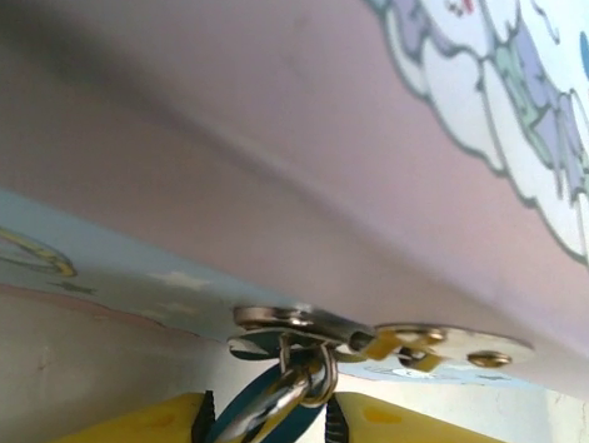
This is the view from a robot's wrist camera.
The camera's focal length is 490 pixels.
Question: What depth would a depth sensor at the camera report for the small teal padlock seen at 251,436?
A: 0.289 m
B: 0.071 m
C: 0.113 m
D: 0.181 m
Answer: B

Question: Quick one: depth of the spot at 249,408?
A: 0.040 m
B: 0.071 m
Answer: B

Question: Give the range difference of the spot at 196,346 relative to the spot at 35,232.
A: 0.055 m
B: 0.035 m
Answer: A

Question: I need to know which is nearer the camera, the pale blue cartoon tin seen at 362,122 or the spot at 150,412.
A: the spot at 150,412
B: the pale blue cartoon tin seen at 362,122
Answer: B

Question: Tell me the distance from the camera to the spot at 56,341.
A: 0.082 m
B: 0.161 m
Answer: A

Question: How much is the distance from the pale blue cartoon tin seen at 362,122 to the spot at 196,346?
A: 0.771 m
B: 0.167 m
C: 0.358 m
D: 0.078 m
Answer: D

